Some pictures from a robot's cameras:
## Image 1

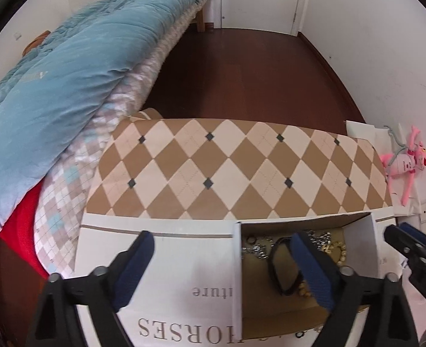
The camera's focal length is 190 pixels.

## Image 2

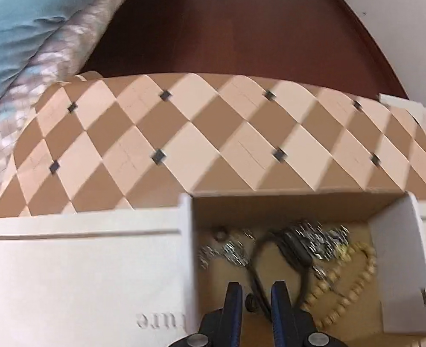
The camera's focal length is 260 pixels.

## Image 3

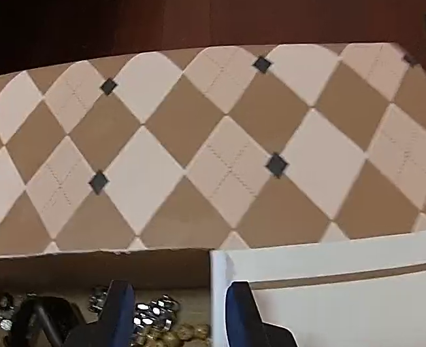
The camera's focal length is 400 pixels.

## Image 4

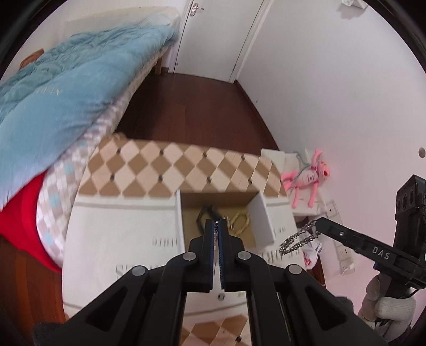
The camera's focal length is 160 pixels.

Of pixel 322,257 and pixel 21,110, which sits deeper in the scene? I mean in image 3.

pixel 21,110

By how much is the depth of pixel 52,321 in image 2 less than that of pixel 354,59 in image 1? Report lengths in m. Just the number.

0.601

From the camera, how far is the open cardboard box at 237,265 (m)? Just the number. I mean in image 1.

0.152

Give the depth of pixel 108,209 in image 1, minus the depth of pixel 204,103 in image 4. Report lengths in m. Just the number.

-1.248

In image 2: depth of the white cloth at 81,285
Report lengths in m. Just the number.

0.197

